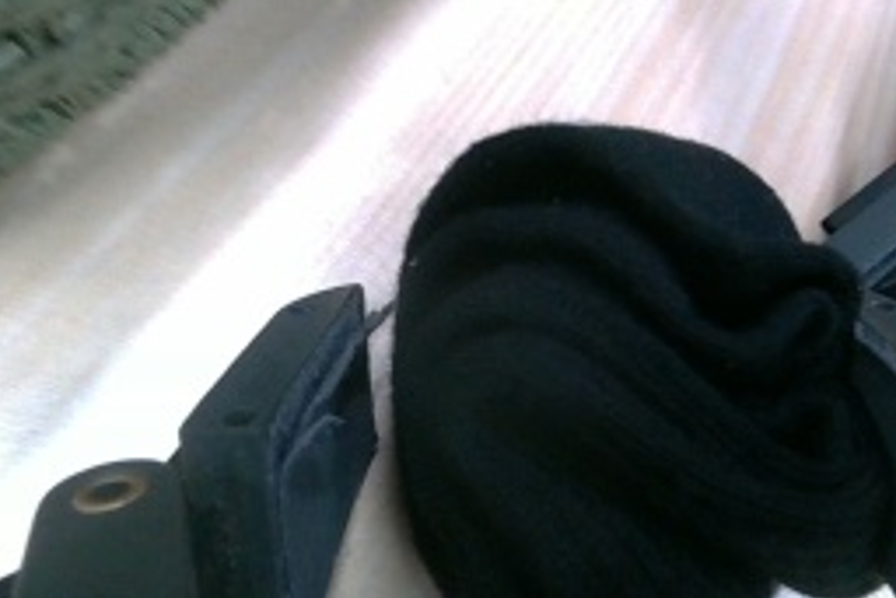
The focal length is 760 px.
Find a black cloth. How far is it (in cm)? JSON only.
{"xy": [642, 459], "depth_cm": 7.6}
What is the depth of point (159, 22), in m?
0.11
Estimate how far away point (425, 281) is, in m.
0.09
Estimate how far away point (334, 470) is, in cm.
7.7
